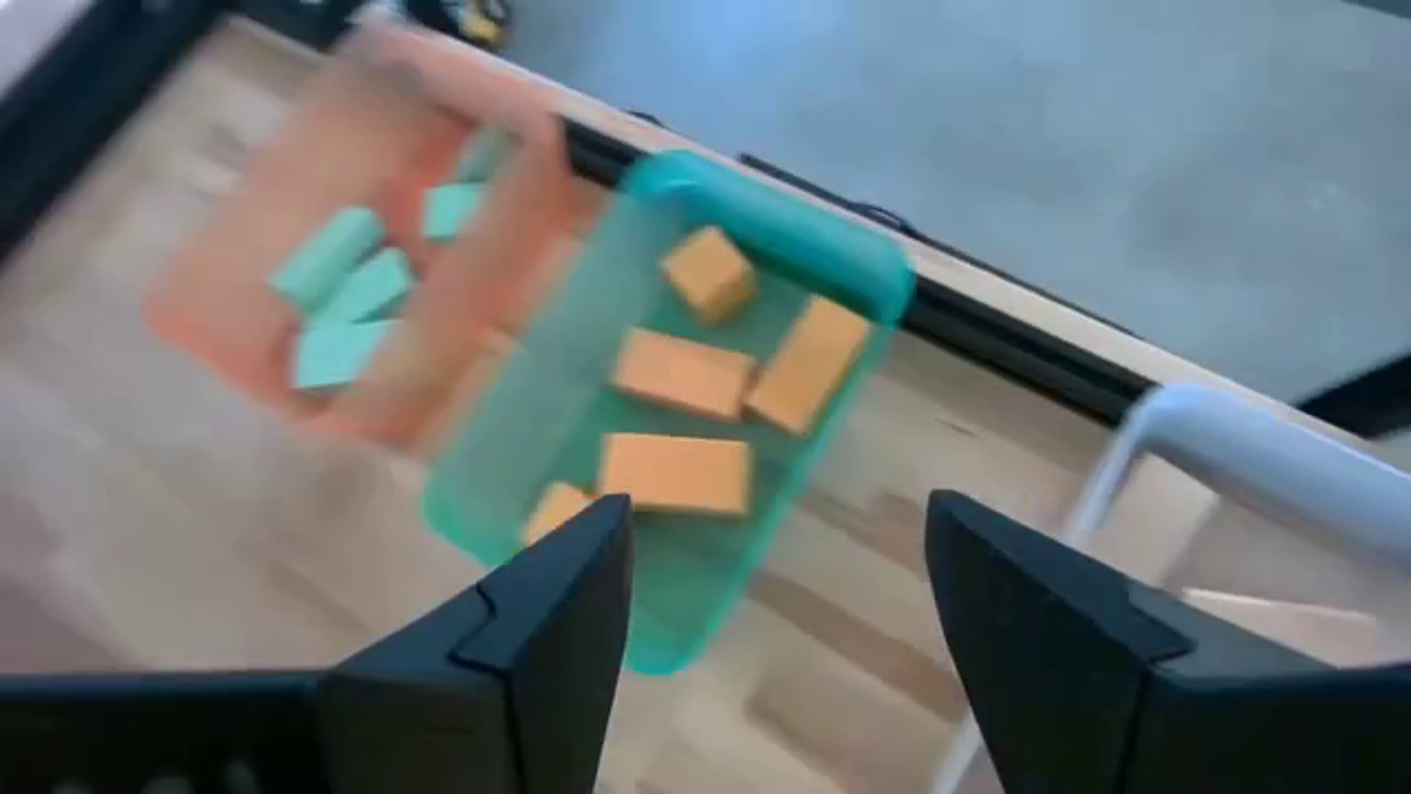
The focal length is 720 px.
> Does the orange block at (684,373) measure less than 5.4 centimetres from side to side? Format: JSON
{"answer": true}
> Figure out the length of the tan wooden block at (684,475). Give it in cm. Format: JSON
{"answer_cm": 6.4}
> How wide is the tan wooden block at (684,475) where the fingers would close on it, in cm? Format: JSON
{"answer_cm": 3.1}
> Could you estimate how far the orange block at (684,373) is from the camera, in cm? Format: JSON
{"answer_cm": 32.4}
